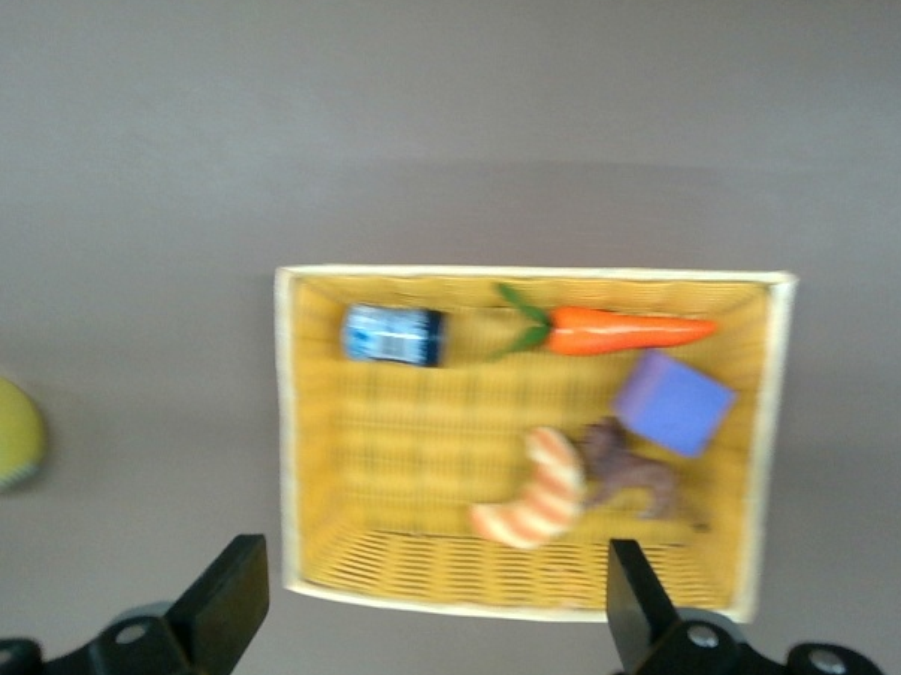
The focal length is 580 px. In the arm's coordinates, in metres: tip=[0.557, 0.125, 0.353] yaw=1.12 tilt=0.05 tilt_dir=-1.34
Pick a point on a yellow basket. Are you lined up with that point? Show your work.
Yellow basket: pixel (393, 447)
Spot straight below the gripper: (481, 350)
Offset right in the image ≈ -0.082 m
Offset up in the image ≈ -0.088 m
Image right, in the arm's axes = (cos(yaw), sin(yaw)) = (cos(1.12), sin(1.12)) = (0.436, 0.900)
Image up, in the arm's axes = (-sin(yaw), cos(yaw)) = (-0.900, 0.436)
Move = offset right × image right + offset up × image up = -0.082 × (0.436, 0.900) + (-0.088) × (-0.900, 0.436) = (0.043, -0.112) m
Target = tip + move = (0.557, 0.125) + (0.043, -0.112) = (0.600, 0.013) m
Distance to move = √(0.043² + (-0.112)²) = 0.120 m
Lined up (within 0.02 m)? 0.120 ≥ 0.02, so no
